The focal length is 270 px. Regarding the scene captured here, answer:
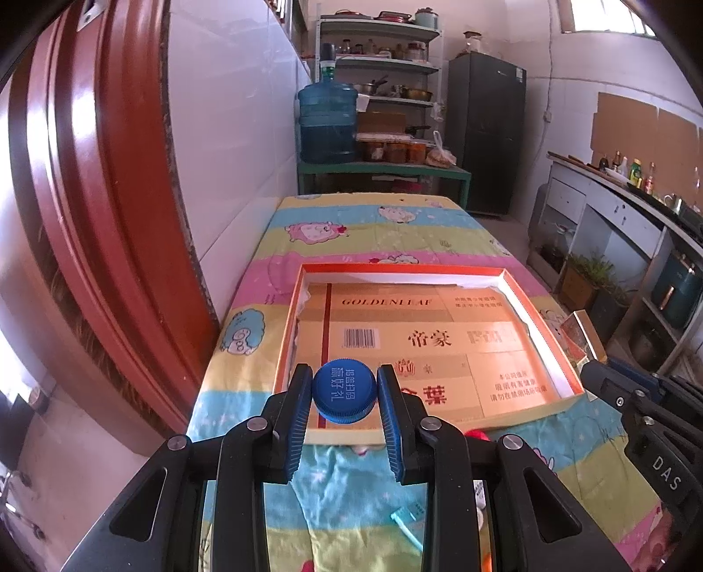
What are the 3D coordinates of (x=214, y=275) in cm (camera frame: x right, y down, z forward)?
(-17.3, -3.3, 32.7)

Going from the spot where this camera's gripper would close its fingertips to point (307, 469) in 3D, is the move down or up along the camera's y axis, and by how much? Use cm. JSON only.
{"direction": "down", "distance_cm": 9.7}

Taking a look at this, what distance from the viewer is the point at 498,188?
1968 mm

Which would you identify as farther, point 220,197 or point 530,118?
point 530,118

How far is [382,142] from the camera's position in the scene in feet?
3.586

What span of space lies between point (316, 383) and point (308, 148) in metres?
1.223

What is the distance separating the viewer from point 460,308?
1.088 feet

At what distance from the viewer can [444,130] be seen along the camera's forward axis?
6.269ft

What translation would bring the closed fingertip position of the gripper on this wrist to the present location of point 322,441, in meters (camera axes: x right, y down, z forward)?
(-0.018, 0.074, 0.060)

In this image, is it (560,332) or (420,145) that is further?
(420,145)

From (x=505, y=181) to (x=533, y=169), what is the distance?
309mm

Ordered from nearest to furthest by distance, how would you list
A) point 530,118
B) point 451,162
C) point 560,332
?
point 560,332 → point 451,162 → point 530,118

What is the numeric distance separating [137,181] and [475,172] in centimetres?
234.3

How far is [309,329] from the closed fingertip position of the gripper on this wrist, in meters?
0.170

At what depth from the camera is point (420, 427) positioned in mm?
72

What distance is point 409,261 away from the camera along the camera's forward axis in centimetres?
42.8

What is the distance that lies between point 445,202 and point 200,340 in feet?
2.350

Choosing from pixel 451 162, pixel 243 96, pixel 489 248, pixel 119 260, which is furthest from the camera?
pixel 451 162

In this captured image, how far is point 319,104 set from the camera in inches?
36.96

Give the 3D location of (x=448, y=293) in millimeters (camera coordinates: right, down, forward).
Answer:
(142, -10, 359)

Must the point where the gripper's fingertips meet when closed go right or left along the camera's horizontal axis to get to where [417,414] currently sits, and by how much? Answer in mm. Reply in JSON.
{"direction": "right", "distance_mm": 23}

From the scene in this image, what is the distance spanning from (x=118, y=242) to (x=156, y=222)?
0.046 metres

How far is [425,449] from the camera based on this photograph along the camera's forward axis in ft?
0.217

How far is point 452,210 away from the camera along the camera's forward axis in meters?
0.652

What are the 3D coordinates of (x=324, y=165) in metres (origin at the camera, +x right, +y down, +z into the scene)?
(-0.098, -0.597, 1.092)

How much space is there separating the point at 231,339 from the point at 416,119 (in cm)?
251.5

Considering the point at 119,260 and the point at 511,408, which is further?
the point at 511,408
